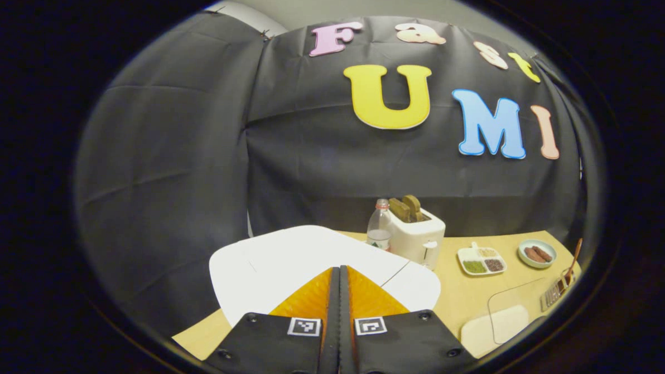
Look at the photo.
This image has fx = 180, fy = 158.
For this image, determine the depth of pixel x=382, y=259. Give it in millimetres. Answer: I'd estimate 203 mm.
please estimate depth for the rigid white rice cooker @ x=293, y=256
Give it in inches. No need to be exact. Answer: Maybe 9 in.
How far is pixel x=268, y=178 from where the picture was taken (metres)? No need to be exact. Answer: About 0.78 m.
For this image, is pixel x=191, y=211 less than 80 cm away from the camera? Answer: Yes.
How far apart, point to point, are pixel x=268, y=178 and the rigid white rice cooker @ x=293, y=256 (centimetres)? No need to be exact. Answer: Straight line: 62 cm.
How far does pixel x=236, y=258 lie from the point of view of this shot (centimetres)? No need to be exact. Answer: About 20 cm from the camera.
